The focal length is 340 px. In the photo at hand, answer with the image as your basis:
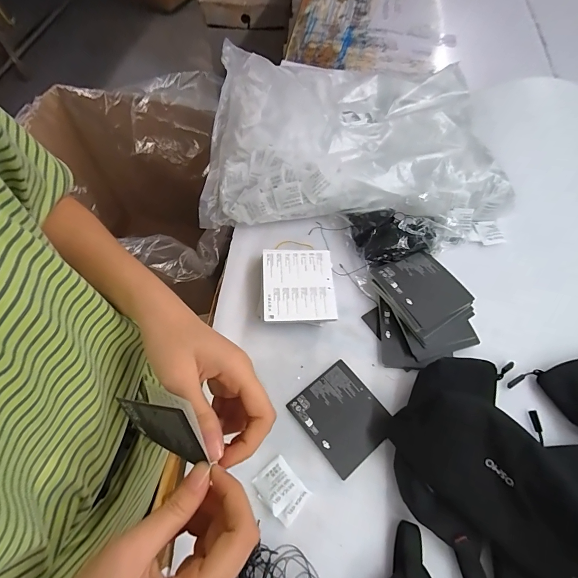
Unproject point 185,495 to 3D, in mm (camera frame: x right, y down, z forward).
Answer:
(-61, 123, 200)

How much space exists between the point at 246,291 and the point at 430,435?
28.0 centimetres

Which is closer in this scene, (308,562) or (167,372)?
(167,372)

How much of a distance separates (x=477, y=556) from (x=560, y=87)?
0.839 meters

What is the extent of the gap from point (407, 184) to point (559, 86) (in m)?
0.498

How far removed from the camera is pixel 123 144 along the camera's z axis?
0.933 metres

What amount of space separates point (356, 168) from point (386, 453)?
0.366 metres

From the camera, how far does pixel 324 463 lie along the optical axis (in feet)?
1.199

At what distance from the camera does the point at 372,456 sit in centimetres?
36.9

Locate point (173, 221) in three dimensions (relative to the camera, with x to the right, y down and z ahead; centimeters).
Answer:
(-37.6, -21.9, 110.0)

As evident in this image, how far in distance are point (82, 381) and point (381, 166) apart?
0.443 meters

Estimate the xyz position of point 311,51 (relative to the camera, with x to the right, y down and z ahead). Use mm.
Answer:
(50, -536, 761)

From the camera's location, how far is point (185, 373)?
229 mm

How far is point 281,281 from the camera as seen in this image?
1.428ft

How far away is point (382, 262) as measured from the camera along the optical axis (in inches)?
18.61

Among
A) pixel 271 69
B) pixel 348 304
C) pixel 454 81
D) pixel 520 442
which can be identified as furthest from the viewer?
pixel 454 81

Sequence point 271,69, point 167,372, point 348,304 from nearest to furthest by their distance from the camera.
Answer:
point 167,372 < point 348,304 < point 271,69

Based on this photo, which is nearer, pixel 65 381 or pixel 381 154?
pixel 65 381

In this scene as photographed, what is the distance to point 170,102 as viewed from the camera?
2.858 ft

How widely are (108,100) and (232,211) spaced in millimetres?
673

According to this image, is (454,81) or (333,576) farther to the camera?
(454,81)

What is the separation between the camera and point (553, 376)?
1.368 feet

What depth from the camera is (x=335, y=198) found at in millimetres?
482
